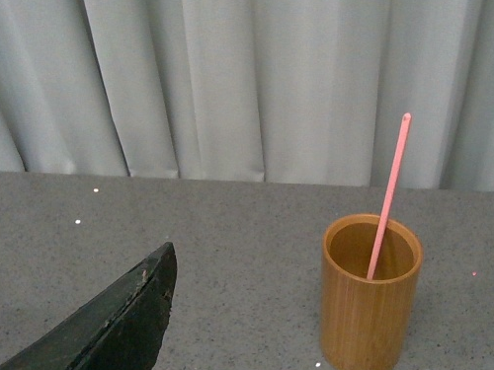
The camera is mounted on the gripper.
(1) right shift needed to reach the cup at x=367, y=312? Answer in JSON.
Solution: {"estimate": true}
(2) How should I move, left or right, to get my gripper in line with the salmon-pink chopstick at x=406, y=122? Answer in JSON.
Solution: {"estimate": "right"}
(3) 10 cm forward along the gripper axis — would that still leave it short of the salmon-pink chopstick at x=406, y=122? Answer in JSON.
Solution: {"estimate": true}
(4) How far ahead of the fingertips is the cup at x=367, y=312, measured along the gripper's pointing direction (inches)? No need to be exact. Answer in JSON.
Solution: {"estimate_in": 5}
